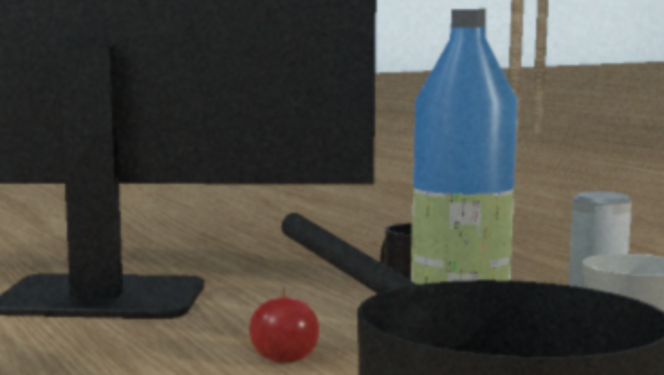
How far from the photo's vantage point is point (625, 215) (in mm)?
1126

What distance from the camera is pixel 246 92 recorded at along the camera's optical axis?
1.22 meters

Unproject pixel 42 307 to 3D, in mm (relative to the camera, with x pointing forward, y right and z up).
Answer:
(1189, -306, -126)

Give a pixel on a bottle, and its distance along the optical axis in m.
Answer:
[464,161], 1.008 m

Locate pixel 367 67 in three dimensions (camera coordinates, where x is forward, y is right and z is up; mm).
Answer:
(1214, 35, 124)

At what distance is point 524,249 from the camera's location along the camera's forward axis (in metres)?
1.55

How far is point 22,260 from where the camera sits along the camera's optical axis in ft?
4.83

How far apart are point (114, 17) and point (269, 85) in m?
0.18

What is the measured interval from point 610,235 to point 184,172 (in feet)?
1.45

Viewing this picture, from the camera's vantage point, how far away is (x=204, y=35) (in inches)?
47.90

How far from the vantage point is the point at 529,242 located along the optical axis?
160.3 centimetres

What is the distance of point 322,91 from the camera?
4.002 ft

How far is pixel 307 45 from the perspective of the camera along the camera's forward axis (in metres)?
1.21

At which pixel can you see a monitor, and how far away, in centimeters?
(109, 26), 122.0 centimeters
